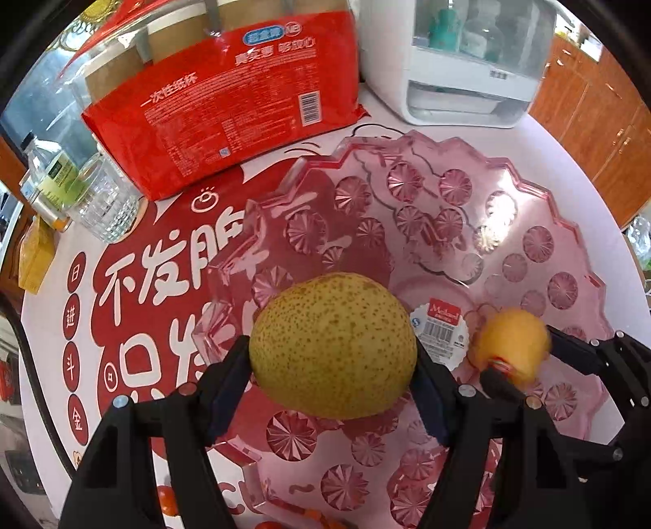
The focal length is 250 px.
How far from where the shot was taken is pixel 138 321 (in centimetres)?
18.6

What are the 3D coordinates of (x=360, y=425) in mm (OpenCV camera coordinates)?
(25, 101, 146)

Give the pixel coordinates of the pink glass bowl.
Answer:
(549, 227)

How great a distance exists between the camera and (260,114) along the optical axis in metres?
0.201

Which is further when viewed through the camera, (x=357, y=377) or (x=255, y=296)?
(x=255, y=296)

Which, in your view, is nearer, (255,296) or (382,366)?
(382,366)

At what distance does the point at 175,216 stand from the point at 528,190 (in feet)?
1.096

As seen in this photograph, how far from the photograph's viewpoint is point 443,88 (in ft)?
0.675

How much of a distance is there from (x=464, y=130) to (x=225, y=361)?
37.2 cm

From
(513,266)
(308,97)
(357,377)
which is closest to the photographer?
(357,377)

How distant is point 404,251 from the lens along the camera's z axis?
187 millimetres

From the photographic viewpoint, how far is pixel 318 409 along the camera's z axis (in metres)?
0.083

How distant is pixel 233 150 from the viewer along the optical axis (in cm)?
22.4

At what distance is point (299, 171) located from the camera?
0.477 ft

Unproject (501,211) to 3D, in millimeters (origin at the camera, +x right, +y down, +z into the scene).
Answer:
(141, -51, 157)

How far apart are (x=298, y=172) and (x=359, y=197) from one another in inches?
1.90

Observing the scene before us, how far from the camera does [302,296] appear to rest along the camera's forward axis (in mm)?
89

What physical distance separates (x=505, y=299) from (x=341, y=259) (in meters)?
0.137
